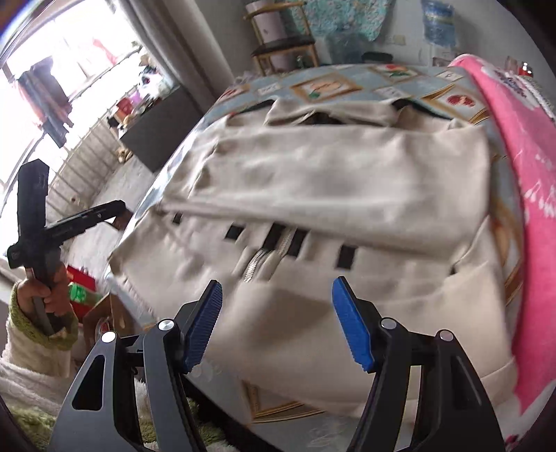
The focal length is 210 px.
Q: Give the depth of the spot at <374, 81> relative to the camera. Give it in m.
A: Approximately 0.343 m.
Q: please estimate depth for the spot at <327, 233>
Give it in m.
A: Approximately 0.199 m.
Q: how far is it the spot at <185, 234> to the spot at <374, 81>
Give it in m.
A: Approximately 0.473 m.
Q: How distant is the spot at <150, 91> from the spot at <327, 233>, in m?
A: Approximately 1.616 m.
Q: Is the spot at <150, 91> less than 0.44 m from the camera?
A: No.
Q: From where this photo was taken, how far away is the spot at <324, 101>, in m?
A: Approximately 0.344 m.
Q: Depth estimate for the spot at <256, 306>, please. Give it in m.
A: Approximately 0.179 m.
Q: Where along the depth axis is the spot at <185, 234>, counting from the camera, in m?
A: Approximately 0.267 m.
